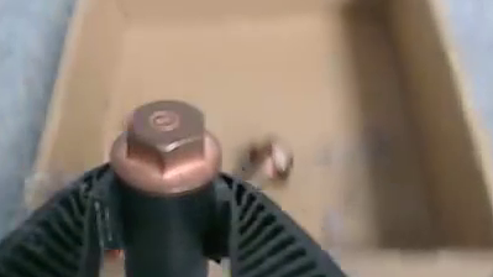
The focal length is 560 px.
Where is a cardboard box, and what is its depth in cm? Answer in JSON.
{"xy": [310, 41], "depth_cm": 29.3}
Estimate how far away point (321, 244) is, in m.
0.220
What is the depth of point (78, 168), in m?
0.222
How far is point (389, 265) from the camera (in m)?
0.169
